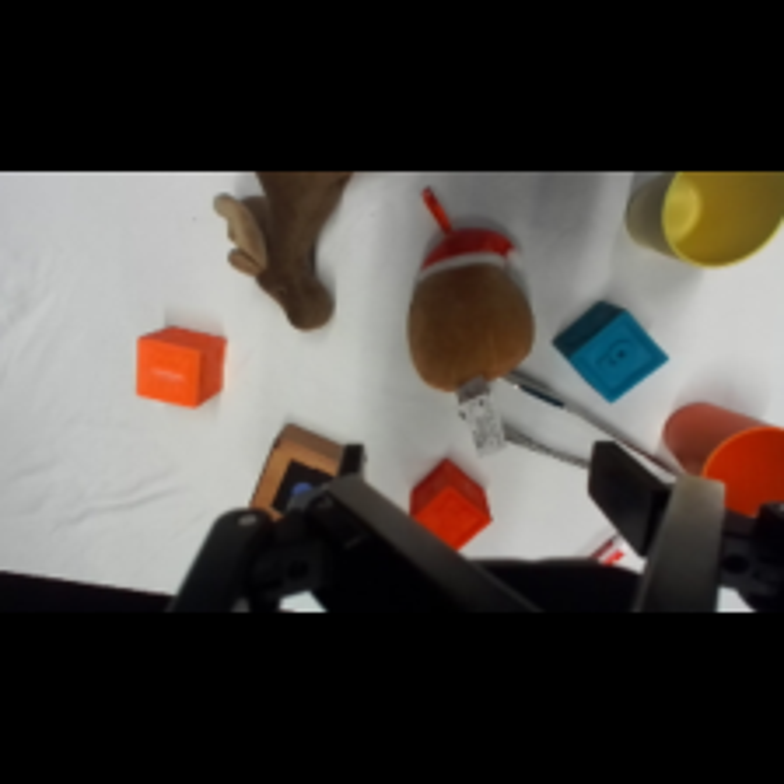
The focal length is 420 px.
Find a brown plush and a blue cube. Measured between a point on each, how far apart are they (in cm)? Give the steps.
Brown plush: at (467, 323), depth ≈ 31.0 cm
Blue cube: at (607, 348), depth ≈ 33.6 cm
Difference in the image plane ≈ 11.7 cm
Depth difference = 33.6 - 31.0 = 2.6 cm
Distance = √(difference in the image plane² + depth difference²) = √(11.7² + 2.6²) = 12.0 cm
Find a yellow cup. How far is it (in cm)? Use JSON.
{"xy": [705, 218], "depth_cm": 33.6}
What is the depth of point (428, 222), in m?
0.361
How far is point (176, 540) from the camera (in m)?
0.480
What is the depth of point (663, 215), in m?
0.275
